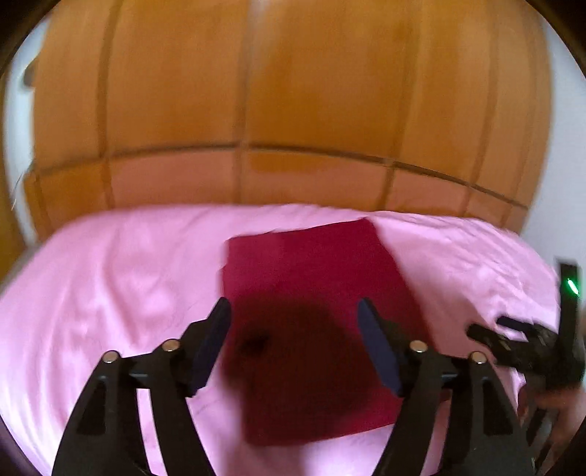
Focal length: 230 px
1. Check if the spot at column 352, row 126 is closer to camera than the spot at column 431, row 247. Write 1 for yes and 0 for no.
0
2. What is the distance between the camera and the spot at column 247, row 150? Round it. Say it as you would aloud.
Fifty-three centimetres.
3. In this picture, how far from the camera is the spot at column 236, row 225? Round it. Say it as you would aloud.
Forty-two centimetres.
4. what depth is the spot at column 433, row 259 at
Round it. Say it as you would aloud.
Thirty-nine centimetres.
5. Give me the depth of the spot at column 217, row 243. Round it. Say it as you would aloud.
Thirty-six centimetres.
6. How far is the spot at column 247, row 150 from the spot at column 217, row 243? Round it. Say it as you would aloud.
Twenty-eight centimetres.
